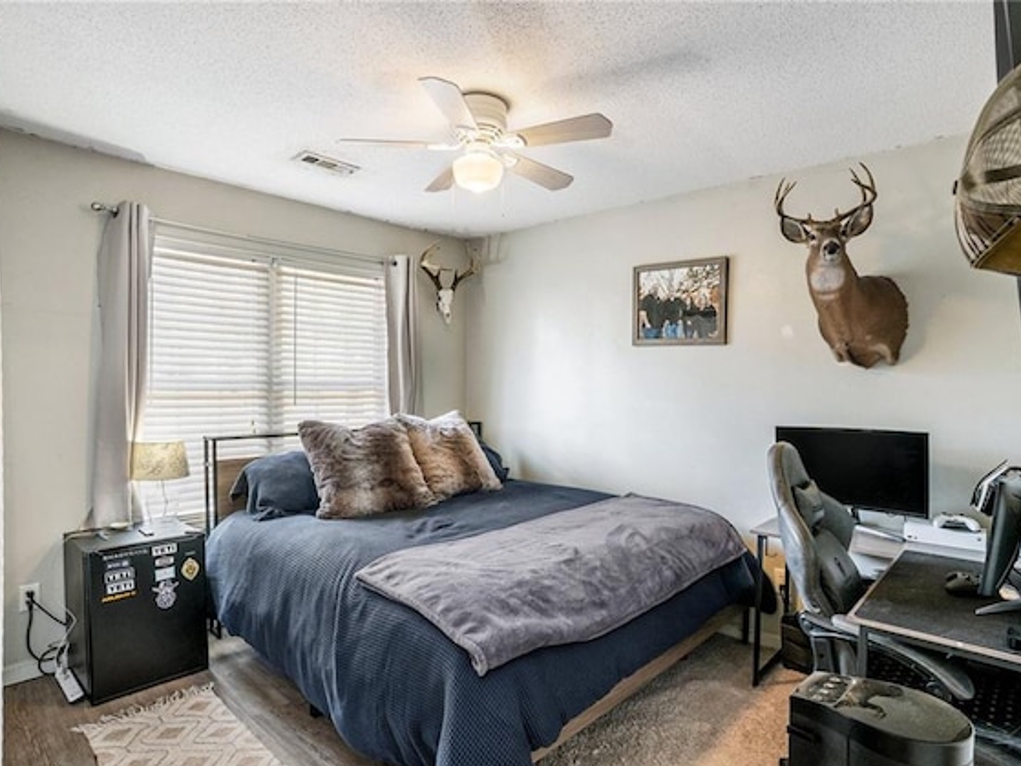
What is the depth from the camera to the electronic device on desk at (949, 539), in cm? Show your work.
Edges: (902, 527), (986, 539)
Physical span across the view ≈ 34.6 cm
Apparent span = √((986 - 902)² + (539 - 527)²) = 85 px
Focal length ≈ 590 px
Depth = focal length · physical span / apparent span = 590 · 34.6 / 85 = 240.2 cm
